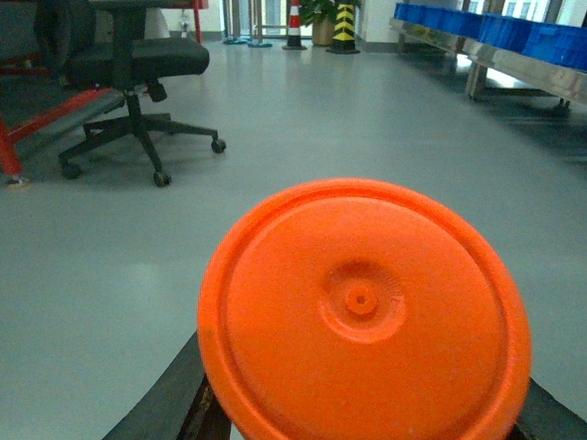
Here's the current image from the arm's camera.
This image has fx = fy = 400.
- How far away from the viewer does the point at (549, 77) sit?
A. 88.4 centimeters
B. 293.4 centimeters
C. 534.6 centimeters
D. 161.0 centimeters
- D
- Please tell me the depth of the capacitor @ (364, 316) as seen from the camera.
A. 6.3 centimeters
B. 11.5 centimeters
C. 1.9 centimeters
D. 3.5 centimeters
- A
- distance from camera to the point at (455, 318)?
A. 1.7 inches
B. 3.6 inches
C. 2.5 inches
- C
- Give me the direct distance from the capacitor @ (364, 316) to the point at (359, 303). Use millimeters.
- 2 millimeters
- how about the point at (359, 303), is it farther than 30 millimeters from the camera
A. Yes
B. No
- A
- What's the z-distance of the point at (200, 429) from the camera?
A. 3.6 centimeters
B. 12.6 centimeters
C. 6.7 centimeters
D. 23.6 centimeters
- C
